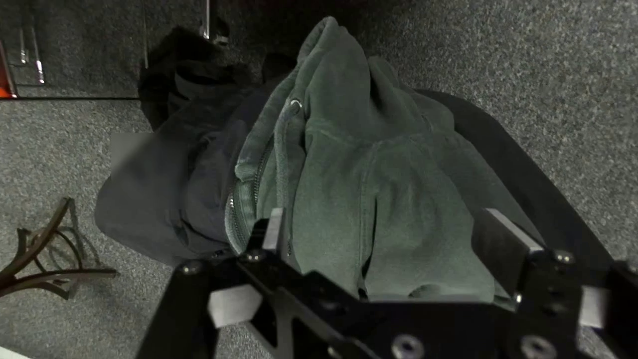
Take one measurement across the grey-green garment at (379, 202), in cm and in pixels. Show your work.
Physical span ≈ 23.8 cm
Opposite edges: (260, 116), (494, 285)
Span in the image = √((494 - 260)² + (285 - 116)²) = 289 px
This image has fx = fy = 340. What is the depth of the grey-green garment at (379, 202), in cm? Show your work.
Distance = focal length × physical span / span in the image = 340 × 23.8 / 289 = 28.0 cm
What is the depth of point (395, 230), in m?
0.254
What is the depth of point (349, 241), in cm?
26.2
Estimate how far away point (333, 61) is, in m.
0.361
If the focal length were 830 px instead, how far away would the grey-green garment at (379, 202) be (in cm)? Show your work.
Distance = focal length × physical span / span in the image = 830 × 23.8 / 289 = 68.4 cm
